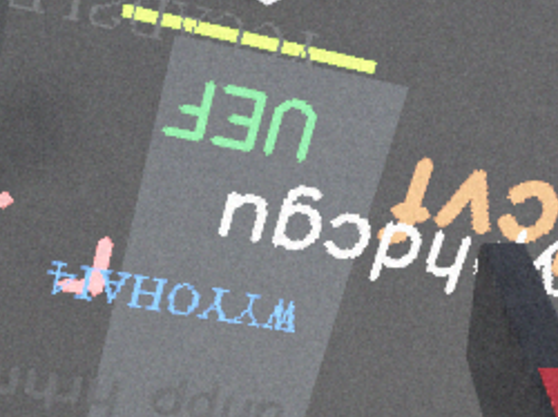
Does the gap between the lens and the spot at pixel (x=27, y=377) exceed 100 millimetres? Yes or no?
yes

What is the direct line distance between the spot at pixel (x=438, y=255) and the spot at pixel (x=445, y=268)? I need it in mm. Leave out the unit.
5

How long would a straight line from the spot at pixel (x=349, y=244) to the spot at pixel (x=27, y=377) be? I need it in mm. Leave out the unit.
88

